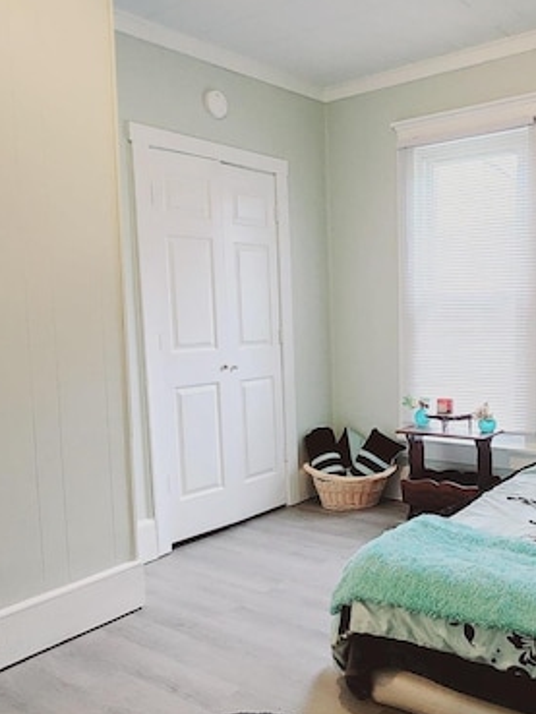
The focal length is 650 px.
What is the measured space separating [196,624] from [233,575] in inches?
20.3

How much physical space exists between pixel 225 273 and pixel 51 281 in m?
1.41

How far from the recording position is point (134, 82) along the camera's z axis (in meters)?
3.50

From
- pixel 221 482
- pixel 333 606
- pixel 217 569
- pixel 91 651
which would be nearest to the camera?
pixel 333 606

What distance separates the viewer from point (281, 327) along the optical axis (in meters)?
4.29

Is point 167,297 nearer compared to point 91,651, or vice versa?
point 91,651

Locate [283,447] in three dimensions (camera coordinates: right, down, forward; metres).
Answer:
(0.13, 0.61, 4.34)

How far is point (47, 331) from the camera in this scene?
8.79 feet

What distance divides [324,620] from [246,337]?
188cm

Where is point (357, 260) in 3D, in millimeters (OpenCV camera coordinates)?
(636, -655, 4400)

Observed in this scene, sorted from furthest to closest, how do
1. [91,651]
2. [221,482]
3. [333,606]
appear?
[221,482], [91,651], [333,606]

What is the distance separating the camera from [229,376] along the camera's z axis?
4.00 m

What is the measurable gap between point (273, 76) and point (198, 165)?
0.86 m

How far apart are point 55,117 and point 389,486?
2.95m

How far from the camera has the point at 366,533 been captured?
371 centimetres

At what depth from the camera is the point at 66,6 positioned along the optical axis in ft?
8.87

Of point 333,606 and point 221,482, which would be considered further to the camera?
point 221,482

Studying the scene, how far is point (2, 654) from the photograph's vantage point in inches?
99.8

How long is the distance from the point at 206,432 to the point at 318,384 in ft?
3.39

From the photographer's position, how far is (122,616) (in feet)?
9.46

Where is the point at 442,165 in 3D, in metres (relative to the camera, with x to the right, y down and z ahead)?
(1.09, -1.18, 3.90)

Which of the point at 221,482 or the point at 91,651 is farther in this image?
the point at 221,482

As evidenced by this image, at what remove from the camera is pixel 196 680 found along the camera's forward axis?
2325 millimetres
